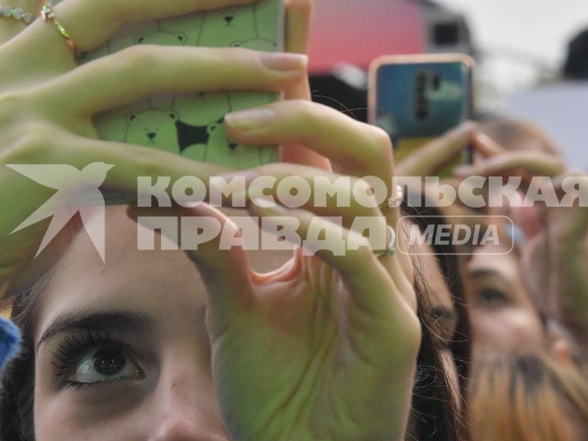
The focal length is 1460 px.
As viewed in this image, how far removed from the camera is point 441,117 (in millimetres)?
3274

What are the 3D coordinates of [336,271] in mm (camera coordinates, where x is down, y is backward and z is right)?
(44, -1256, 36)

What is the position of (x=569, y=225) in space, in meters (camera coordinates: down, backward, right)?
(0.01, -3.92, 0.74)

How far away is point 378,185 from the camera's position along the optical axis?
1257mm

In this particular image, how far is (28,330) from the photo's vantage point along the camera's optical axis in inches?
68.9

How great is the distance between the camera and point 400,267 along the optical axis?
128cm

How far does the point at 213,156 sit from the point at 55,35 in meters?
0.17

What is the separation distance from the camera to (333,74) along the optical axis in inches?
275

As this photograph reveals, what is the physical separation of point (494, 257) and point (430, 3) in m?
2.10

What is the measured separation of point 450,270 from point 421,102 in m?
0.91

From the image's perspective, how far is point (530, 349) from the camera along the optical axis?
139 inches

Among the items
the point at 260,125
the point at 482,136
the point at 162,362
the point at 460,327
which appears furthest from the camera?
the point at 482,136

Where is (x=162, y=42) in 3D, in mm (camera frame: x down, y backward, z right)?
(-151, -1243, -111)

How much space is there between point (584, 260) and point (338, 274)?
2.79m

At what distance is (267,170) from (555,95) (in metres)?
6.23

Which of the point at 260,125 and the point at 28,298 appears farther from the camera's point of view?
the point at 28,298

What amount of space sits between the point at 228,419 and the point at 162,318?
11.7 inches

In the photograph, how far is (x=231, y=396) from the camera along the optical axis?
128cm

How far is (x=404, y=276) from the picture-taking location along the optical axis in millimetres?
1287

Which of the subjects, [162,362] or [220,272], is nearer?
[220,272]

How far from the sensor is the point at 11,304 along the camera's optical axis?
1.95 metres

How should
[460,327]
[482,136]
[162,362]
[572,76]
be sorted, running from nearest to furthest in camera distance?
[162,362]
[460,327]
[482,136]
[572,76]

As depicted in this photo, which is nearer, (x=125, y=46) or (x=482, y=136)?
(x=125, y=46)
